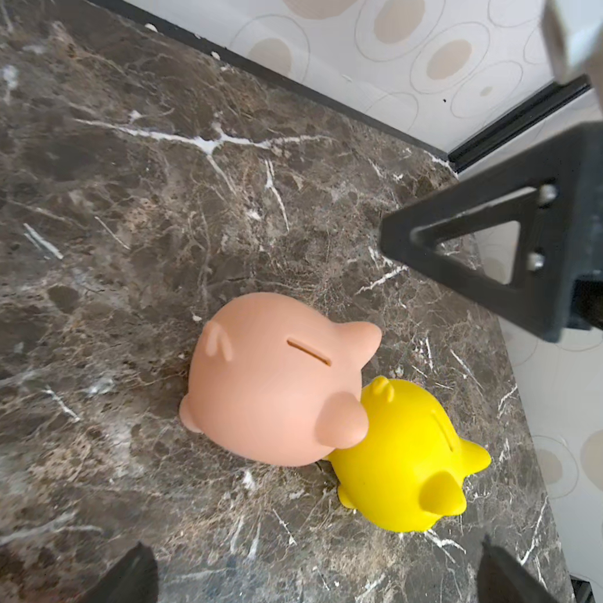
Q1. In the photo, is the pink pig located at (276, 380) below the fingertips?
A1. No

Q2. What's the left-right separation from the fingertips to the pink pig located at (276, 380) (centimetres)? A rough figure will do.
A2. Left 2 cm

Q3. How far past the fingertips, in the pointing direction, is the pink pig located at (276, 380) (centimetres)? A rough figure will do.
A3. 12 cm

